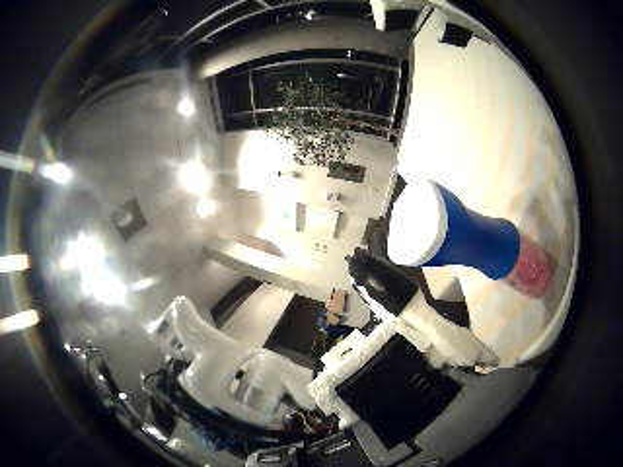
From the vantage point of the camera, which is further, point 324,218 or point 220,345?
point 324,218

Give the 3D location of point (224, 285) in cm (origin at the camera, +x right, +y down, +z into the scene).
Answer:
(-251.6, 160.9, 375.0)

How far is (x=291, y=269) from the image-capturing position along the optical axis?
2919 millimetres

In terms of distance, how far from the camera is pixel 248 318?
127.44 inches

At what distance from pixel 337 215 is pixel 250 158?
2.154 metres

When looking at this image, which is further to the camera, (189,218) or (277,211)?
(277,211)

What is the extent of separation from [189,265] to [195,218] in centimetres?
104.3

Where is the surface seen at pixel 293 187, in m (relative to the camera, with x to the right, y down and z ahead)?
(-0.378, -0.838, 2.895)

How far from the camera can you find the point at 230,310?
3493mm

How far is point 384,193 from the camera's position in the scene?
257.7 centimetres

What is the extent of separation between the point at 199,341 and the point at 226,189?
3.603 metres

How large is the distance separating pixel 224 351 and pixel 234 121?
3628 millimetres

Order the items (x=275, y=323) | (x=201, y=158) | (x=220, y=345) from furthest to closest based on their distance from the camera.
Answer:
(x=275, y=323) → (x=201, y=158) → (x=220, y=345)

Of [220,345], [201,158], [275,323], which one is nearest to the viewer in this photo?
[220,345]

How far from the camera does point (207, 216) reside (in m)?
2.821

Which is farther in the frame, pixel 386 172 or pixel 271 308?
pixel 271 308

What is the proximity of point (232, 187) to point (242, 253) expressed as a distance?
5.080ft

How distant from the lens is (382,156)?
227.8 centimetres

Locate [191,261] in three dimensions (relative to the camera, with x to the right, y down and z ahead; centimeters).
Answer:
(-261.7, 70.3, 262.8)

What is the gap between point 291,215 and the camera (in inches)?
129.39

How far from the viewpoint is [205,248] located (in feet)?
9.686

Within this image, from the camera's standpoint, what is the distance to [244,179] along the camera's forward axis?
9.740 ft

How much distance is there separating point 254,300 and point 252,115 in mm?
4392
